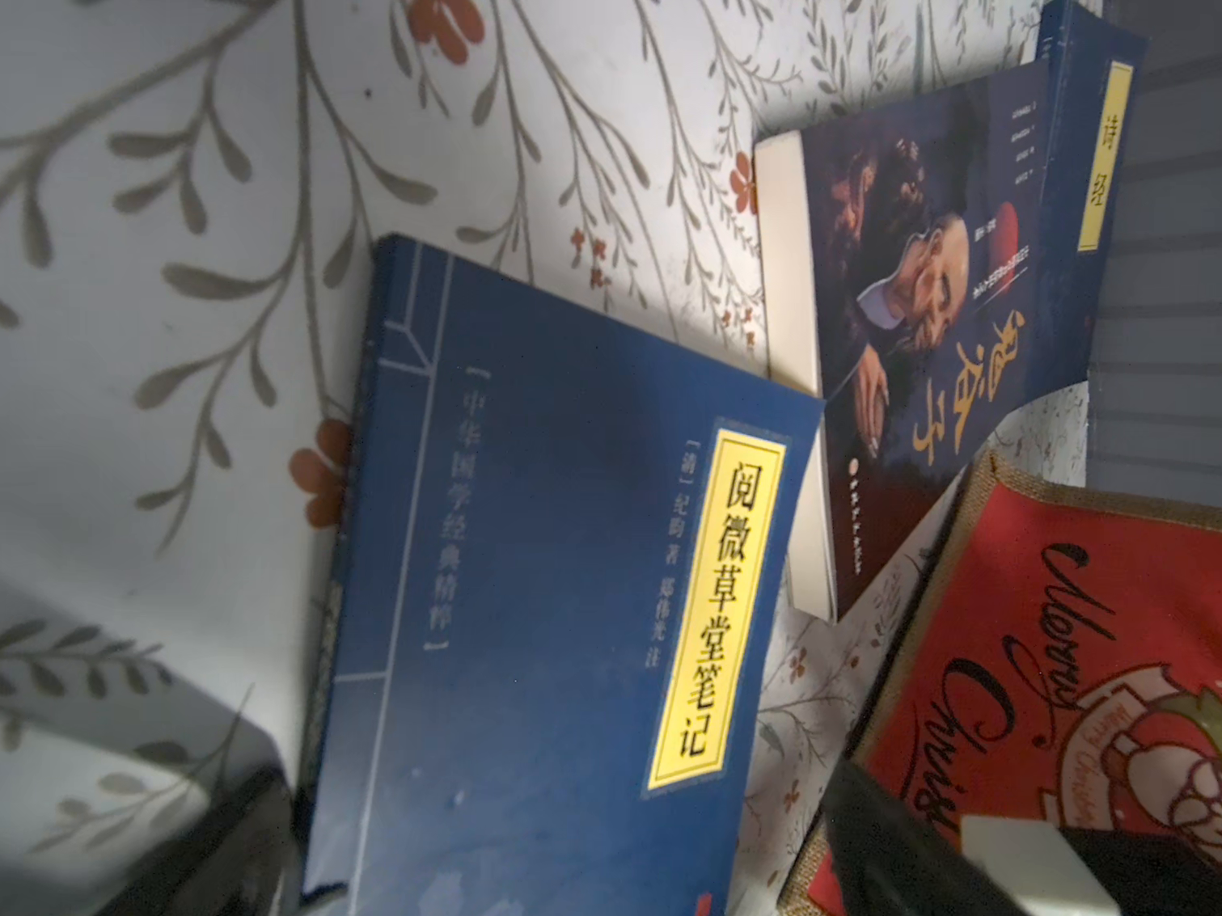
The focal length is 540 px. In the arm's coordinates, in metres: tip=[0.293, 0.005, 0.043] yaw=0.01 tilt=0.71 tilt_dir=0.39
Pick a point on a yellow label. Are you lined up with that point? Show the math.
Yellow label: at (745, 462)
Spot straight below the gripper: (505, 745)
Offset right in the picture ~ 0.069 m
Offset up in the picture ~ 0.045 m
Picture right, in the arm's axes = (cos(yaw), sin(yaw)) = (cos(0.01), sin(0.01)) = (1.000, 0.010)
Picture up, in the arm's axes = (-sin(yaw), cos(yaw)) = (-0.010, 1.000)
Move = offset right * picture right + offset up * picture up = 0.069 * (1.000, 0.010) + 0.045 * (-0.010, 1.000) = (0.069, 0.046) m
Goal = tip + move = (0.293, 0.005) + (0.069, 0.046) = (0.362, 0.051) m
Length of the move = sqrt(0.069**2 + 0.046**2) = 0.083 m
Lined up (within 0.02 m)? 0.083 >= 0.02, so no
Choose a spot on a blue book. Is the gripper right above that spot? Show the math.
Blue book: at (578, 466)
Spot straight below the gripper: (505, 745)
Offset right in the picture ~ 0.018 m
Offset up in the picture ~ 0.050 m
Picture right, in the arm's axes = (cos(yaw), sin(yaw)) = (cos(0.01), sin(0.01)) = (1.000, 0.010)
Picture up, in the arm's axes = (-sin(yaw), cos(yaw)) = (-0.010, 1.000)
Move = offset right * picture right + offset up * picture up = 0.018 * (1.000, 0.010) + 0.050 * (-0.010, 1.000) = (0.017, 0.050) m
Goal = tip + move = (0.293, 0.005) + (0.017, 0.050) = (0.310, 0.055) m
Length of the move = sqrt(0.017**2 + 0.050**2) = 0.053 m
Lined up (within 0.02 m)? 0.053 >= 0.02, so no
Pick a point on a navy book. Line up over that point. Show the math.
Navy book: at (1090, 55)
Spot straight below the gripper: (505, 745)
Offset right in the picture ~ 0.348 m
Offset up in the picture ~ 0.205 m
Picture right, in the arm's axes = (cos(yaw), sin(yaw)) = (cos(0.01), sin(0.01)) = (1.000, 0.010)
Picture up, in the arm's axes = (-sin(yaw), cos(yaw)) = (-0.010, 1.000)
Move = offset right * picture right + offset up * picture up = 0.348 * (1.000, 0.010) + 0.205 * (-0.010, 1.000) = (0.346, 0.208) m
Goal = tip + move = (0.293, 0.005) + (0.346, 0.208) = (0.639, 0.213) m
Length of the move = sqrt(0.346**2 + 0.208**2) = 0.404 m
Lined up before moving (within 0.02 m)? 0.404 >= 0.02, so no
